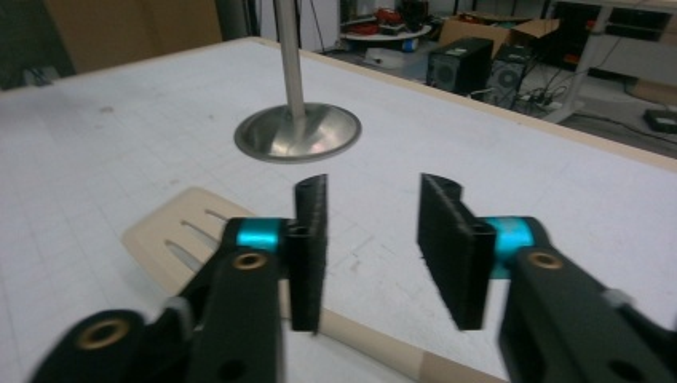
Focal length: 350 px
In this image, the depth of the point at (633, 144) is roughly 1498 mm.
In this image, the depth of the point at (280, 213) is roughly 286 mm.
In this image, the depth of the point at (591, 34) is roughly 1523 mm.
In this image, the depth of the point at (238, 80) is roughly 552 mm.
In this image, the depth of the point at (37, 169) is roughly 354 mm.
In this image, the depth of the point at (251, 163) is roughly 349 mm.
